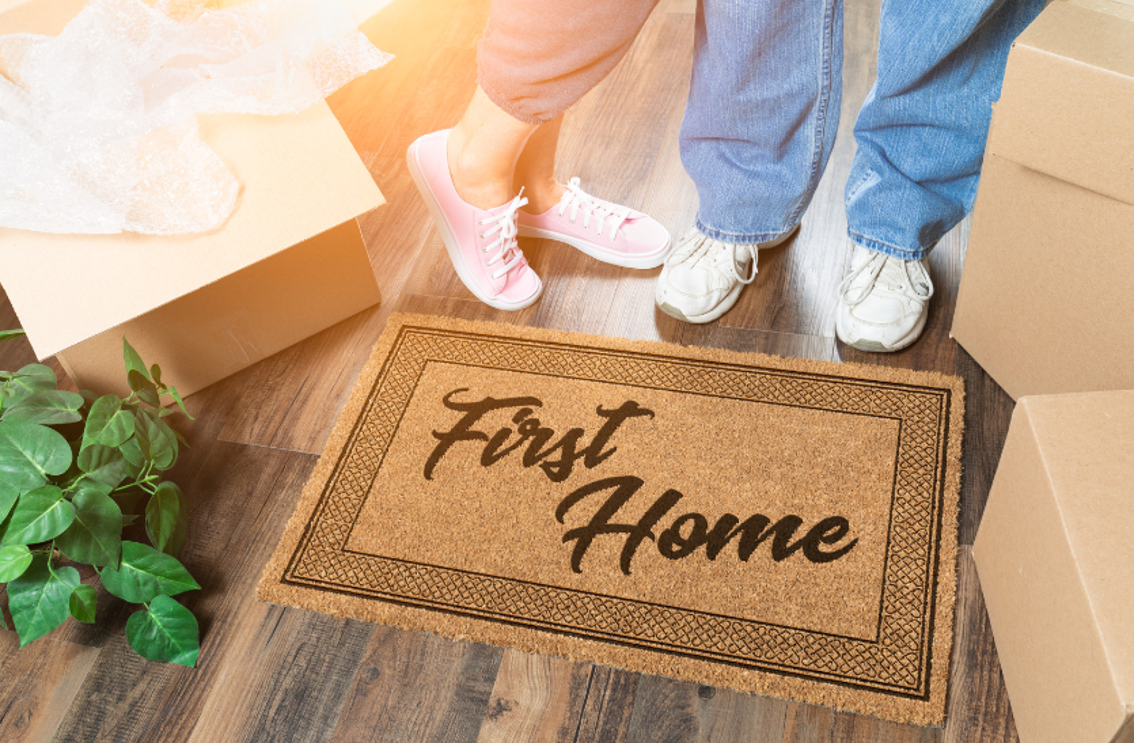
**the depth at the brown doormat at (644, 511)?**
113.0 cm

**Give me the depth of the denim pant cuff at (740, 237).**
126.3 cm

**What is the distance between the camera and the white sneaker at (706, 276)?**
126.9 cm

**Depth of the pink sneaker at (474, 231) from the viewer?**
130.2 cm

